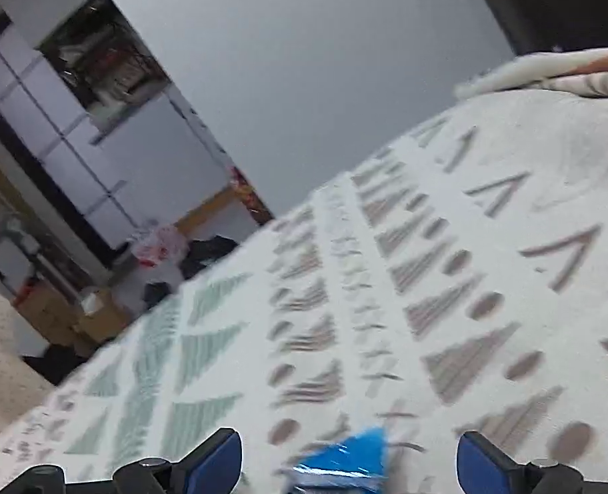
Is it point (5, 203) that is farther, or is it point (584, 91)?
point (5, 203)

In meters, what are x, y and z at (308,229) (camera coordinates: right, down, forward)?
(0.004, -0.016, 0.440)

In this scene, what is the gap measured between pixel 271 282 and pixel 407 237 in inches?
5.13

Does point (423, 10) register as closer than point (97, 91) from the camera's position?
Yes

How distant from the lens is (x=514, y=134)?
32.3cm

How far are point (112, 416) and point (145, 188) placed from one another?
2.442m

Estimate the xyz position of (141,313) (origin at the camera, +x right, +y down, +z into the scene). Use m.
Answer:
(-0.739, 0.283, 2.156)

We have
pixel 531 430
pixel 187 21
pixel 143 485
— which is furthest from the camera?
pixel 187 21

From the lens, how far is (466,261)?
263mm

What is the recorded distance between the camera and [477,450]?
0.348ft

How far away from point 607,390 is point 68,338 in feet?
7.051

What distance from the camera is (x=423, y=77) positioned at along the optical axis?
4.454 ft

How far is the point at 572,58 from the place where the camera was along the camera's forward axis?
1.090 ft

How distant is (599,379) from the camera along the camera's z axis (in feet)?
0.506

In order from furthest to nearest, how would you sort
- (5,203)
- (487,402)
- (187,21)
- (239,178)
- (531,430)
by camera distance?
(5,203) → (239,178) → (187,21) → (487,402) → (531,430)

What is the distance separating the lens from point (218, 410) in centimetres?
30.7

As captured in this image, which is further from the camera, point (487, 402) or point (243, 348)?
point (243, 348)

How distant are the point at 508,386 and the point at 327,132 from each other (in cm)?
129.6

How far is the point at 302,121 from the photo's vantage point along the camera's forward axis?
140.3cm

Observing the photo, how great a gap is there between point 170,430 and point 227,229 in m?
2.038

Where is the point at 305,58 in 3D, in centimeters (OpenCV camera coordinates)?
(-0.5, -52.9, 132.6)

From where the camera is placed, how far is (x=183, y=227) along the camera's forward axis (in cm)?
276.0

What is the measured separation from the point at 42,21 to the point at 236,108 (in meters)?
1.835
